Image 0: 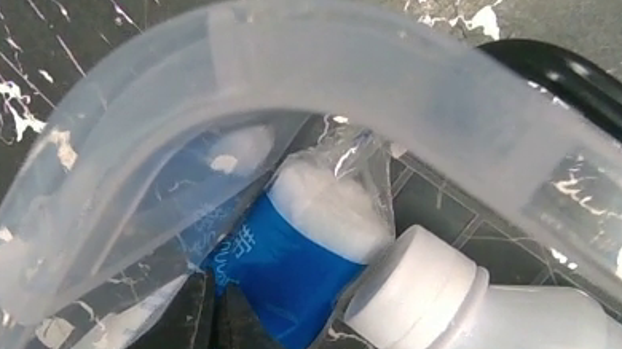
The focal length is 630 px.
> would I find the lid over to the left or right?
right
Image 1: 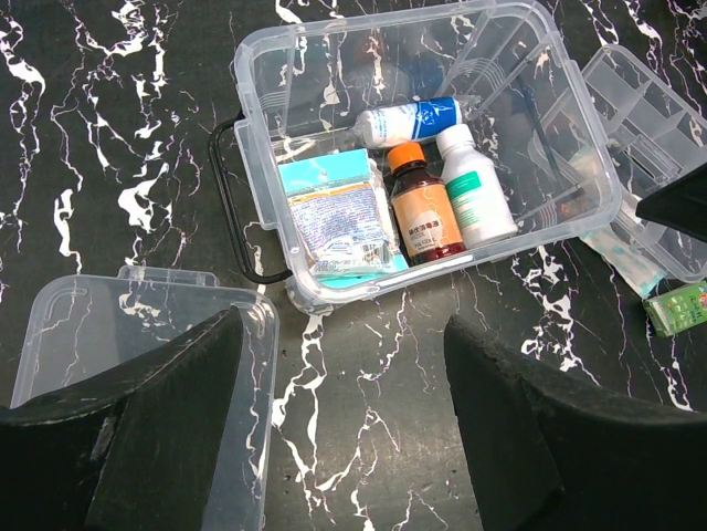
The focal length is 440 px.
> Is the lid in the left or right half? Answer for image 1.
left
